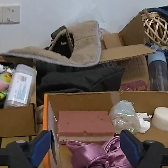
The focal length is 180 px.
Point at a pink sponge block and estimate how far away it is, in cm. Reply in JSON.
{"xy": [86, 125], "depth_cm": 32.0}
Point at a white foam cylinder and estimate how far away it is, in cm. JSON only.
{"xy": [165, 118], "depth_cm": 36.2}
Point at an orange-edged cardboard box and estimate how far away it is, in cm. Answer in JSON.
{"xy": [156, 97], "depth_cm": 39.4}
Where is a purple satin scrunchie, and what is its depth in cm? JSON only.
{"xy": [98, 160], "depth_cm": 22.9}
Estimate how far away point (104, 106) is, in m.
0.371
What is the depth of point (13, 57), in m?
0.502
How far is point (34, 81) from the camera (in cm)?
33.0
